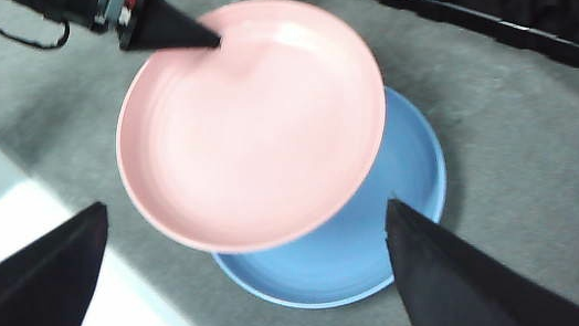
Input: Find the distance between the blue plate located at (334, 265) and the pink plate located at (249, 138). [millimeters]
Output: approximately 116 mm
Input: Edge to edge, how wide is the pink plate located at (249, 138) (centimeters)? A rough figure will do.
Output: approximately 20 cm
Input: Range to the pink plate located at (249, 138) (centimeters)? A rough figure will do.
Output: approximately 37 cm
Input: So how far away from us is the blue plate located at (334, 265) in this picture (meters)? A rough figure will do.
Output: approximately 0.38 m
